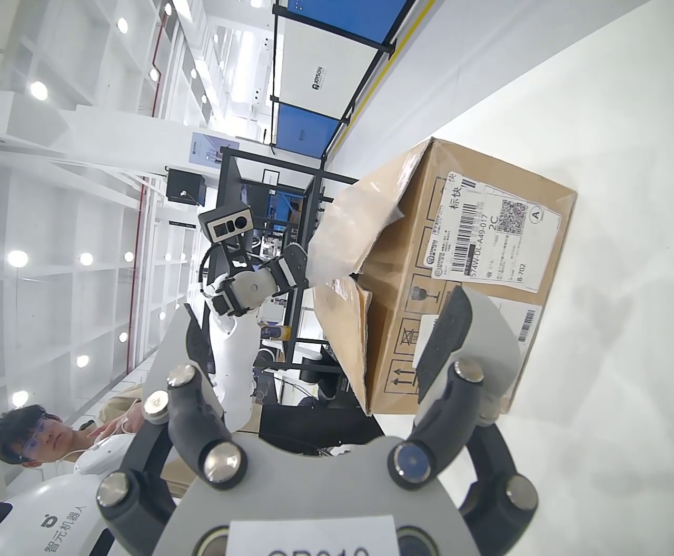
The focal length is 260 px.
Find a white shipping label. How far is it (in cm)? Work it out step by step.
Location: (489, 237)
Edges: (476, 282), (506, 192)
Size in pixels = sqrt((506 - 476)^2 + (282 - 192)^2) = 95 px
True size: about 8.3 cm
Depth = focal length * true size / size in pixels = 260 * 8.3 / 95 = 22.7 cm
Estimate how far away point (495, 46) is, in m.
1.113
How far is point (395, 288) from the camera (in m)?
0.220
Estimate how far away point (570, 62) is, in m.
0.231
